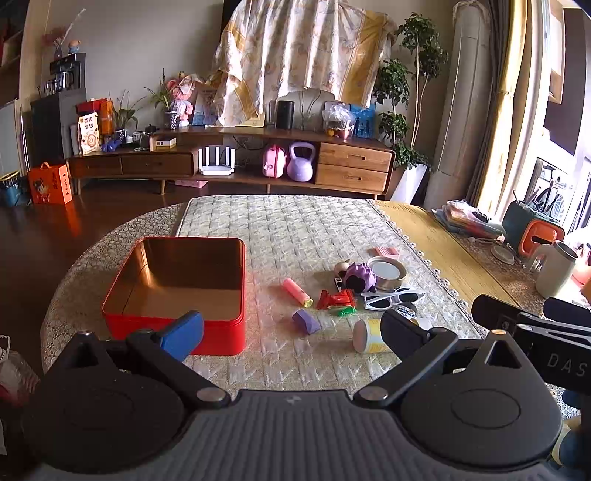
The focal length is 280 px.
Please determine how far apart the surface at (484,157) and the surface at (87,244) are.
2.57 m
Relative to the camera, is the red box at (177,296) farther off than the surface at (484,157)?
no
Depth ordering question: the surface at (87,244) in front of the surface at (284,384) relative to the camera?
no
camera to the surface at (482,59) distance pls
1.21 m
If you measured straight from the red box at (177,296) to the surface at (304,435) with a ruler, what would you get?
0.40 m
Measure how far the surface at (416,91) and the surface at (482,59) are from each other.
0.59 m
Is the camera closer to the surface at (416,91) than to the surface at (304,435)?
no
